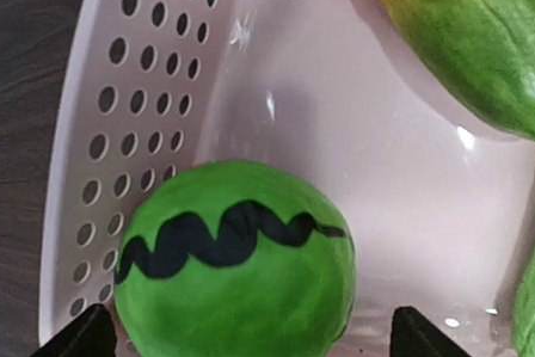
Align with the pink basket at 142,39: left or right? left
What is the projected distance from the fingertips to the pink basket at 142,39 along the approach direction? ~6.0 centimetres
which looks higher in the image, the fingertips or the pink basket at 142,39 the pink basket at 142,39
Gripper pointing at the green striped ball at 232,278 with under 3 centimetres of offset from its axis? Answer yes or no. yes
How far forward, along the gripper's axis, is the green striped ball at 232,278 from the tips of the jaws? ~0.7 centimetres
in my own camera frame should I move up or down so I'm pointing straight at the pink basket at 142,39 up
